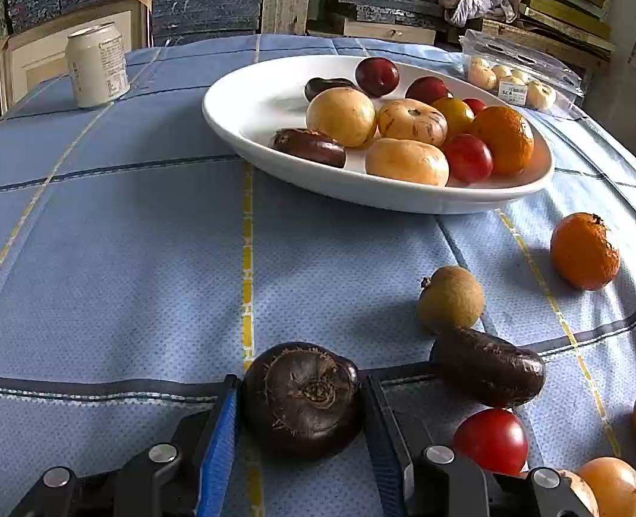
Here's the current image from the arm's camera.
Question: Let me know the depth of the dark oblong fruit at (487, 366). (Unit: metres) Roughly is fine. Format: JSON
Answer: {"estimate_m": 0.11}

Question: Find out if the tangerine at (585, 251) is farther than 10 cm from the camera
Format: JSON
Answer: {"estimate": true}

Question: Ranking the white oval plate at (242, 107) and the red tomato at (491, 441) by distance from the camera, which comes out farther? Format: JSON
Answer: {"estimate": "white oval plate"}

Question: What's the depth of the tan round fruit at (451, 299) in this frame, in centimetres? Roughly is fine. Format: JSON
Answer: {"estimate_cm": 14}

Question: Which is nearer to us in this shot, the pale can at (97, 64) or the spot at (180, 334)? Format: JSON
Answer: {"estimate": "spot at (180, 334)"}

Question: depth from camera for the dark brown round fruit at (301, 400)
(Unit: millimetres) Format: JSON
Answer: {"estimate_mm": 102}

